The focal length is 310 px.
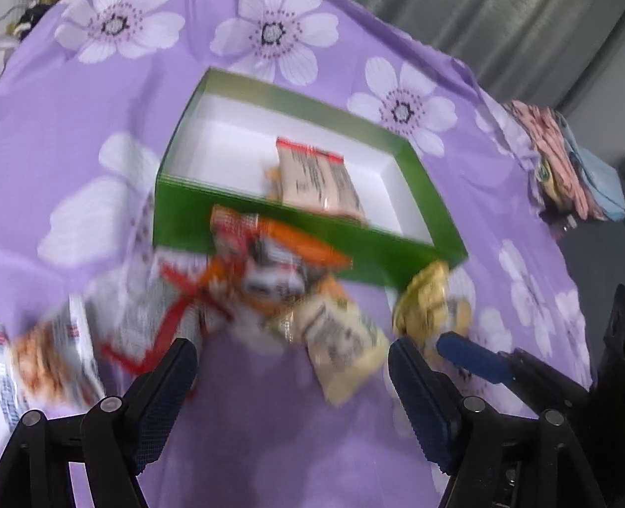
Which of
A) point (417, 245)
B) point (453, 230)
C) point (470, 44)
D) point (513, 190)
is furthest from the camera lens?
point (470, 44)

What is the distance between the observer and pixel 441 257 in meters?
0.26

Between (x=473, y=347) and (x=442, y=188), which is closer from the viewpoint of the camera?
(x=473, y=347)

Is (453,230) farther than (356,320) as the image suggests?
Yes

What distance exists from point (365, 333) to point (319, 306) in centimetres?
4.0

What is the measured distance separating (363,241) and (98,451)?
0.21 m

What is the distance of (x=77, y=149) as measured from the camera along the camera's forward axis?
214 mm

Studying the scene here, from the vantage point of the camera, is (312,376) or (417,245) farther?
(417,245)

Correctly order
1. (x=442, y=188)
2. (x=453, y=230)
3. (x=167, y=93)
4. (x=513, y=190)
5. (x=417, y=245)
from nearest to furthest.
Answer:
(x=417, y=245) → (x=453, y=230) → (x=167, y=93) → (x=442, y=188) → (x=513, y=190)

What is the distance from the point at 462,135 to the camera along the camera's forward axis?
58.9 centimetres

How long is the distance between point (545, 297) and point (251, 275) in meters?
0.68

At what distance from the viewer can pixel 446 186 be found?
52.7 centimetres

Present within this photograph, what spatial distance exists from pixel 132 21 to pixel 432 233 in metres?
0.60

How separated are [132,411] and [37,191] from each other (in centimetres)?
23.4

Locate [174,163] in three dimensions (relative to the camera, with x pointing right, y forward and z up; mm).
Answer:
(-114, 228, 76)

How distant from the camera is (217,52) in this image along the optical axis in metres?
0.45

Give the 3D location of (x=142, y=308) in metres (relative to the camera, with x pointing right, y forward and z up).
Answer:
(-0.109, 0.174, -0.035)

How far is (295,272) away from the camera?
16.7 cm

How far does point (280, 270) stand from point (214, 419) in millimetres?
100

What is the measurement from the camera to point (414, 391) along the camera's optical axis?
8.8 cm

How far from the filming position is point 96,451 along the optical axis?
0.152ft

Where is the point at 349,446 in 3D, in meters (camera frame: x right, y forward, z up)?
(0.028, 0.183, -0.134)

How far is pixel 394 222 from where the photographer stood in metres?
0.38
